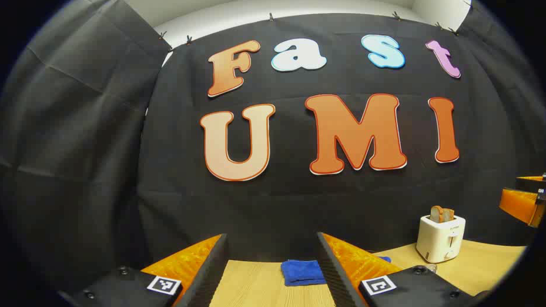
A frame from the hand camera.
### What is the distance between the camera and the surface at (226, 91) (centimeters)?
About 75.8 cm.

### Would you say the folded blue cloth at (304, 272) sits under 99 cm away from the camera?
Yes.

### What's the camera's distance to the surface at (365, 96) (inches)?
About 25.3 in.

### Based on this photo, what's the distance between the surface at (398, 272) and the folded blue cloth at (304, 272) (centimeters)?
They're about 55.9 cm apart.

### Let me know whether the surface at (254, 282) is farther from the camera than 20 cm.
Yes.

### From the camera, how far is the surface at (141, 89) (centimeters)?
Somewhere near 70.5 cm.

